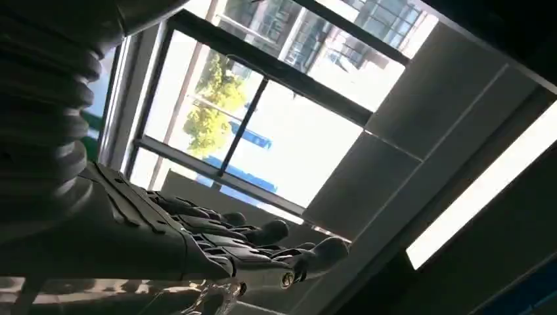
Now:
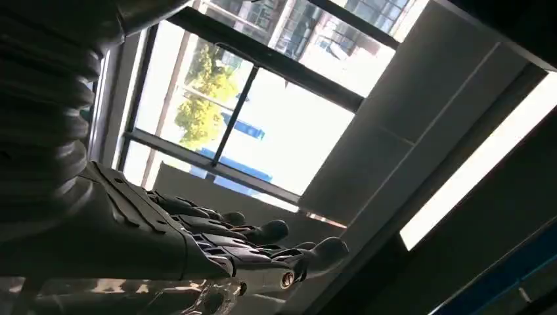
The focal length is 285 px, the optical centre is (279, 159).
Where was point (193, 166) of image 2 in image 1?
[199, 174]
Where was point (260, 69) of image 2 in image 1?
[269, 81]
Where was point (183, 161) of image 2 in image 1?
[190, 169]
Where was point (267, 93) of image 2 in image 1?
[276, 105]
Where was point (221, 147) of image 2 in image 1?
[229, 156]
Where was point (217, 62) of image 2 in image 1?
[227, 71]
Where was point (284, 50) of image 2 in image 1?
[293, 62]
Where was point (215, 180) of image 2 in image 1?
[221, 189]
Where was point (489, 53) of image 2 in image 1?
[500, 71]
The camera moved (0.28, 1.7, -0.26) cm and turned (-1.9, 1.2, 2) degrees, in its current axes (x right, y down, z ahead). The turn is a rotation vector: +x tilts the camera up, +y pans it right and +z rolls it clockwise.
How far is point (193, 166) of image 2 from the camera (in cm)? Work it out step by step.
In image 1: (199, 174)
Lens distortion: small
With the camera's turn undone = (199, 174) rotated by (1.9, -1.2, -2) degrees = (193, 167)
Shift in y = 167 - 166 = 1 px, too small to triangulate
Depth by eye ~ 337.3 cm
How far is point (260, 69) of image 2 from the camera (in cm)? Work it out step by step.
In image 1: (269, 81)
Lens distortion: small
With the camera's turn undone = (269, 81) rotated by (1.9, -1.2, -2) degrees = (260, 71)
Shift in y = 71 - 69 = 2 px, too small to triangulate
Depth by eye ~ 293.0 cm
